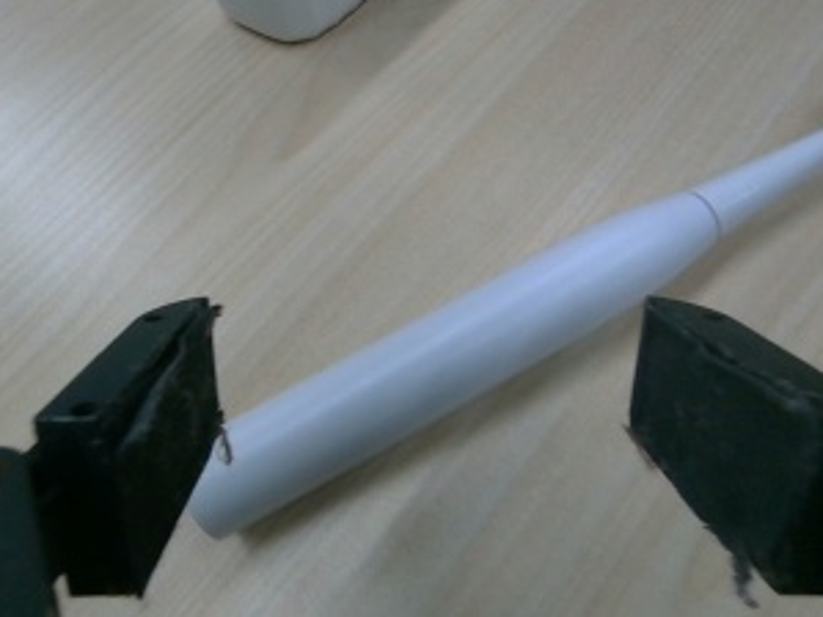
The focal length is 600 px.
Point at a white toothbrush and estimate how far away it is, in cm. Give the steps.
Location: (430, 364)
Edges: (551, 248), (595, 327)
Size in pixels = √((595 - 551)² + (327 - 248)²) = 90 px
Real size ≈ 2.3 cm
Distance = focal length · real size / size in pixels = 600 · 2.3 / 90 = 15.3 cm
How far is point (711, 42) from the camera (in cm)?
20.2
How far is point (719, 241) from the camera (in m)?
0.165
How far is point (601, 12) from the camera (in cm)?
22.2
